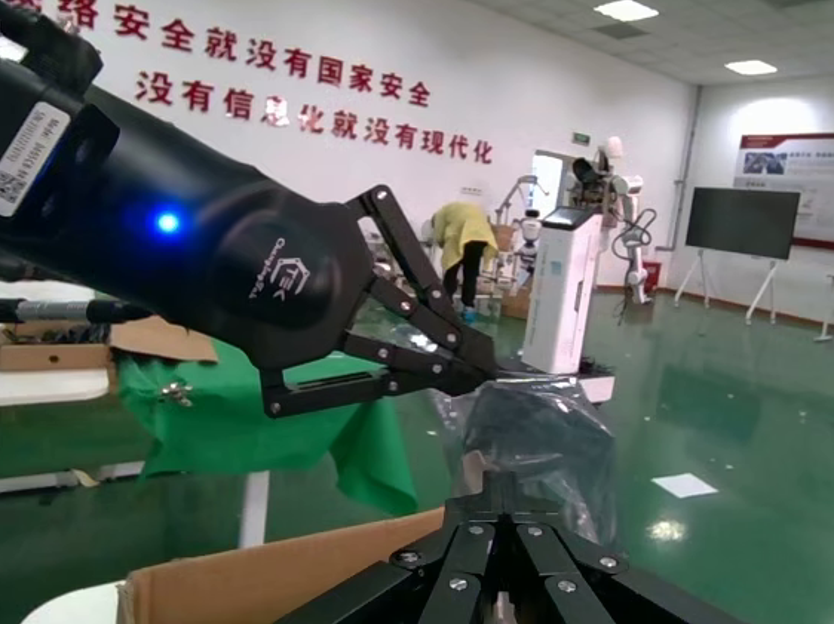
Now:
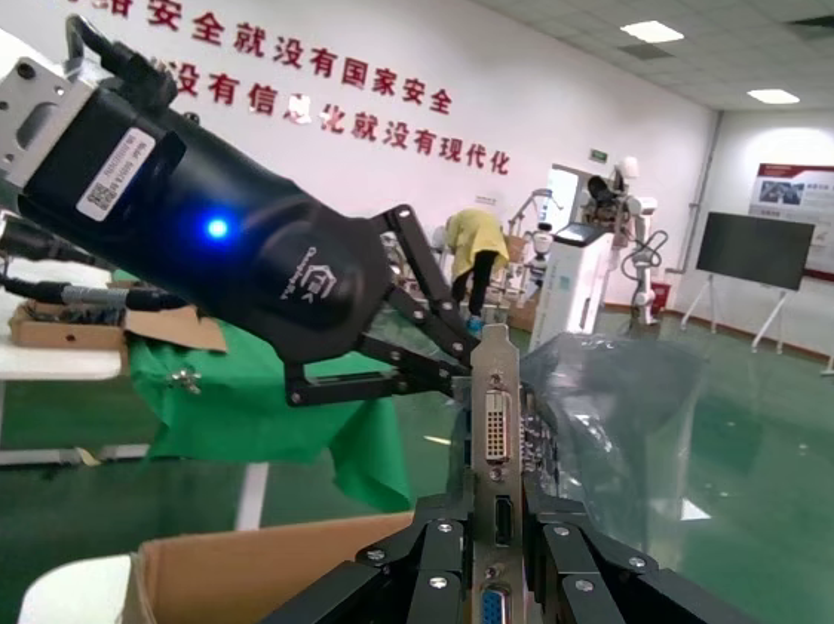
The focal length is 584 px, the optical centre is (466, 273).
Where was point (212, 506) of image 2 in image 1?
[216, 520]
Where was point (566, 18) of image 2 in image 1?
[539, 2]
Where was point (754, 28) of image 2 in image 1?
[728, 0]
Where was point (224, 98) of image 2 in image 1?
[200, 105]
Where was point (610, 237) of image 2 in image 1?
[599, 219]
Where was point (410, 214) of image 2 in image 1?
[388, 195]
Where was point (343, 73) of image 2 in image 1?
[318, 72]
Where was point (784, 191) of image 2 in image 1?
[767, 162]
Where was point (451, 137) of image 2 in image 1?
[432, 129]
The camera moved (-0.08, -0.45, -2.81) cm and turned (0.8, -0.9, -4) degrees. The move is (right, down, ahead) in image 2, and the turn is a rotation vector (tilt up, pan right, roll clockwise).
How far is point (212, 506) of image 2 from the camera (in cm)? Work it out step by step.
In image 1: (216, 520)
Lens distortion: small
Corrected for the turn = (216, 520) rotated by (-0.8, 0.9, 4) degrees = (209, 510)
Parallax in y = 510 - 506 = 4 px, too small to triangulate
Estimated depth ≈ 203.7 cm
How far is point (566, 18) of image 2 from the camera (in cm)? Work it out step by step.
In image 1: (539, 2)
Lens distortion: small
Corrected for the turn = (539, 2) rotated by (-0.8, 0.9, 4) degrees = (566, 17)
Parallax in y = 17 - 18 = -1 px, too small to triangulate
Estimated depth ≈ 684.6 cm
